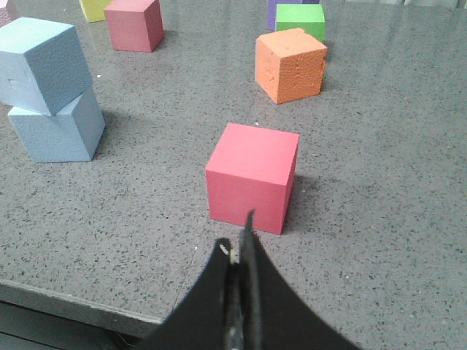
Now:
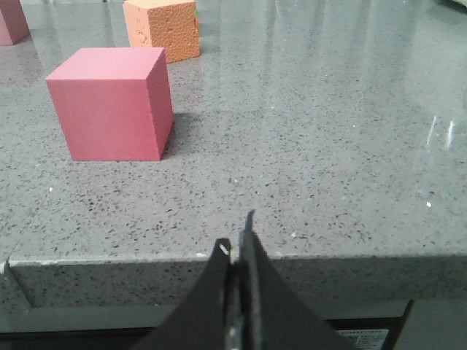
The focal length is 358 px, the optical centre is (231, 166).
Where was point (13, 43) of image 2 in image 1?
[151, 50]
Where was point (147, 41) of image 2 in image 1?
[274, 81]
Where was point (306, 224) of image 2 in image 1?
[405, 344]
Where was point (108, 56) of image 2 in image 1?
[252, 140]
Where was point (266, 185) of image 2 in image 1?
[373, 289]
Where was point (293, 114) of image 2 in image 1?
[407, 199]
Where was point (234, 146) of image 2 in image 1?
[347, 230]
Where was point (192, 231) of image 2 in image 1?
hidden
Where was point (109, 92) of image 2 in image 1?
[253, 187]
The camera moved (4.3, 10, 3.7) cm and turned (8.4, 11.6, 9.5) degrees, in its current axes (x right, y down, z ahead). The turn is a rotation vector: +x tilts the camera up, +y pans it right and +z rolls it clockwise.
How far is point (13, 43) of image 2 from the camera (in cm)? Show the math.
Match in image 1: (151, 50)
Lens distortion: small
Corrected for the turn = (151, 50) rotated by (-8.4, -11.6, -9.5) degrees = (60, 121)
Shift in y = 121 - 43 = 78 px
Pixels from centre = 121 - 166 = -45 px
Depth = (focal length * move down - pixels from centre * move ahead) / shift = (358 * 10 - (-45) * 3.7) / 78 = (3580 - (-166.5)) / 78 = 3746.5 / 78 = 48.0 cm
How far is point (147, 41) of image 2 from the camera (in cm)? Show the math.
Match in image 1: (274, 81)
Lens distortion: small
Corrected for the turn = (274, 81) rotated by (-8.4, -11.6, -9.5) degrees = (191, 135)
Shift in y = 135 - 41 = 94 px
Pixels from centre = 135 - 166 = -31 px
Depth = (focal length * move down - pixels from centre * move ahead) / shift = (358 * 10 - (-31) * 3.7) / 94 = (3580 - (-114.7)) / 94 = 3694.7 / 94 = 39.3 cm
